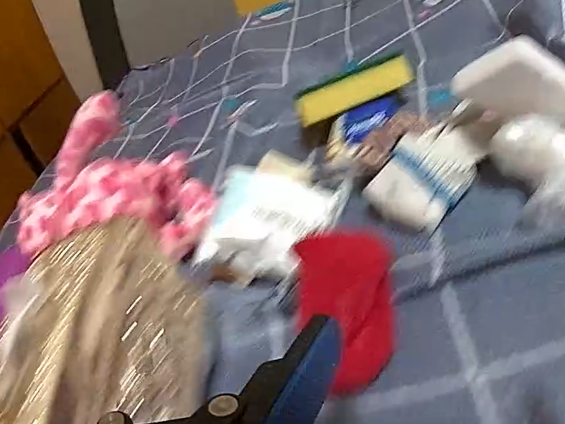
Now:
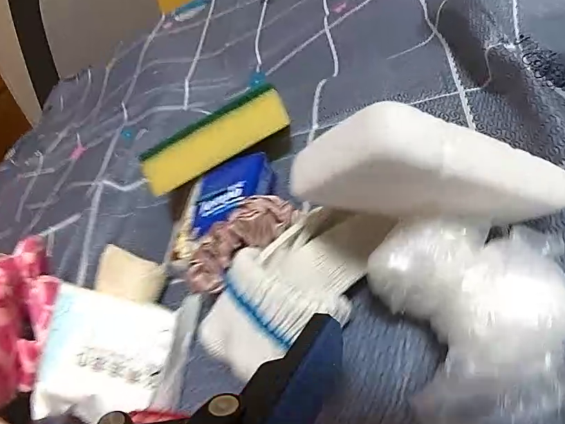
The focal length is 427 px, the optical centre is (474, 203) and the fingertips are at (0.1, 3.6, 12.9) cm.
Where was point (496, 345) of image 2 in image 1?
out of view
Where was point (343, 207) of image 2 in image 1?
[480, 105]
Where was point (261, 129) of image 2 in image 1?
[391, 83]
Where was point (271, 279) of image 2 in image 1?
[430, 147]
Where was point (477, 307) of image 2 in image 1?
[560, 156]
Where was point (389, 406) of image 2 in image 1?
[500, 222]
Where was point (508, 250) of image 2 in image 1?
out of view
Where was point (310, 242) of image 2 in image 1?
[452, 131]
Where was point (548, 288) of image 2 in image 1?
out of view
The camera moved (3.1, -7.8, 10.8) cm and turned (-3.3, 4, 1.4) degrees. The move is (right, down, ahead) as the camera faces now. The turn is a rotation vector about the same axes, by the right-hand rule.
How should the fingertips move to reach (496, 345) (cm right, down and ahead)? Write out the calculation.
Same point in image 1: out of view, so can't triangulate
Depth ≈ 13.4 cm
Right of the camera ≈ 0.7 cm
Down from the camera ≈ 4.7 cm
From the fingertips = (right, down, depth) - fingertips = (0.7, 4.7, 13.4) - (0.1, 3.6, 12.9) = (0.6, 1.1, 0.5) cm
Between the fingers? maybe
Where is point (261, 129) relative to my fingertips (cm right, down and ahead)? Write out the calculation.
Same point in image 1: (391, 83)
Lens distortion: too large to triangulate
Depth ≈ 22.7 cm
Right of the camera ≈ -12.6 cm
Down from the camera ≈ -4.4 cm
From the fingertips = (right, down, depth) - fingertips = (-12.6, -4.4, 22.7) - (0.1, 3.6, 12.9) = (-12.7, -8.0, 9.8) cm
Between the fingers? no
